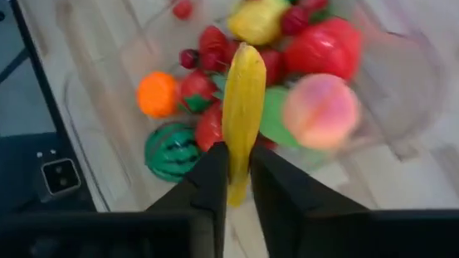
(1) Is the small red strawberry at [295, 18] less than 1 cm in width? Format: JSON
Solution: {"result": false}
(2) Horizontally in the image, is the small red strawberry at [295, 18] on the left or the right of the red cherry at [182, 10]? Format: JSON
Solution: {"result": "right"}
